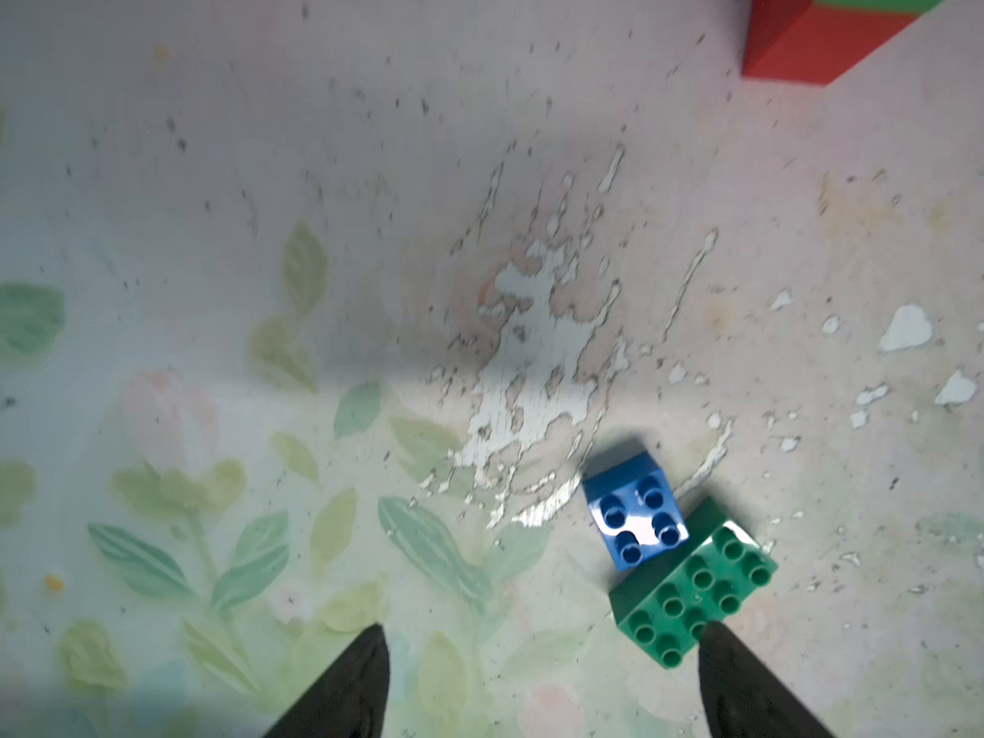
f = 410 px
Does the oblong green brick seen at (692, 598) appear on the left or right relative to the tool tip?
right

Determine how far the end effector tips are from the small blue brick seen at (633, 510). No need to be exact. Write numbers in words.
eight centimetres

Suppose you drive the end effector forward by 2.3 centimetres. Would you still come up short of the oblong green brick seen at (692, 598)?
yes

